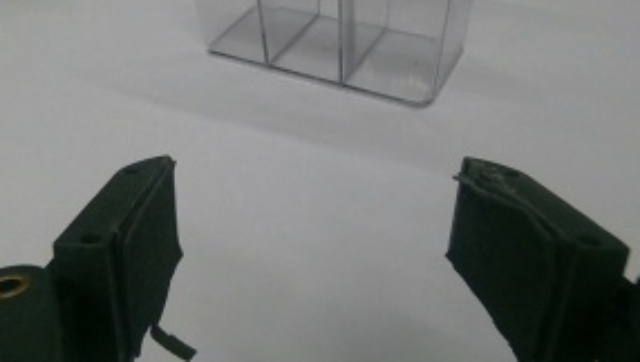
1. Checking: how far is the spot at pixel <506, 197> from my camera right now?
8.8 cm.
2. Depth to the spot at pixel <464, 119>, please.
21.7 cm.
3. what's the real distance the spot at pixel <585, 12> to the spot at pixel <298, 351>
24.1 cm.
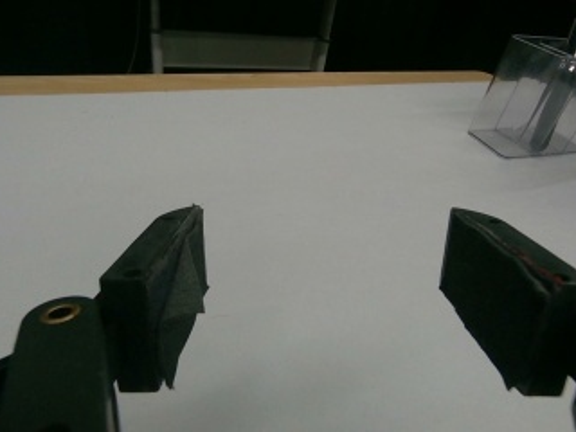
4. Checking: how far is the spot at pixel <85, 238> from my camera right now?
22.6 cm.
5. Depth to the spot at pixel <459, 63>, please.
145.2 cm.
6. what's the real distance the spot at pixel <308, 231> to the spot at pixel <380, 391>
11.2 cm.
